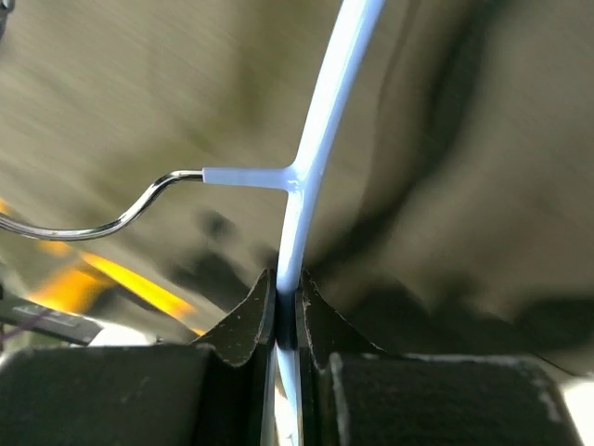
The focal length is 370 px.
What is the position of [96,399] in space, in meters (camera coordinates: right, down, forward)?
(-0.017, 0.015, 0.031)

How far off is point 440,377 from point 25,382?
3.7 cm

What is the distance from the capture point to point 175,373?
3.3 cm

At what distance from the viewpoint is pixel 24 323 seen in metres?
0.673

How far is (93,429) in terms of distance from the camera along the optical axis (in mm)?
30

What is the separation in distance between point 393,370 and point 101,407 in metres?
0.026

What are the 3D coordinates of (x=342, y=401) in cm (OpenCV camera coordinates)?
(0.4, 1.5, 3.1)

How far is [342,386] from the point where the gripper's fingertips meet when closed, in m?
0.117

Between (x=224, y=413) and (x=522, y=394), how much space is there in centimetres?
2.9

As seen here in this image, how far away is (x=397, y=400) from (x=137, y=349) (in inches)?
0.95

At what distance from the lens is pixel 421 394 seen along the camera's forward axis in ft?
0.104

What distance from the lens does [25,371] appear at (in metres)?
0.033

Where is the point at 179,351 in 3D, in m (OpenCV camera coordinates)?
(-0.011, 0.012, 0.034)

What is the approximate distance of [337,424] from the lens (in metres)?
0.031

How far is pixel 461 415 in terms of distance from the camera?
31 mm

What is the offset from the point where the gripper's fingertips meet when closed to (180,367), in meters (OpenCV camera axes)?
(-0.007, -0.007, -0.116)

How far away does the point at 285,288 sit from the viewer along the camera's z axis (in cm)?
11.8

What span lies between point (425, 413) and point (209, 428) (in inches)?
0.74

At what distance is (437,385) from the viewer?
0.106 ft
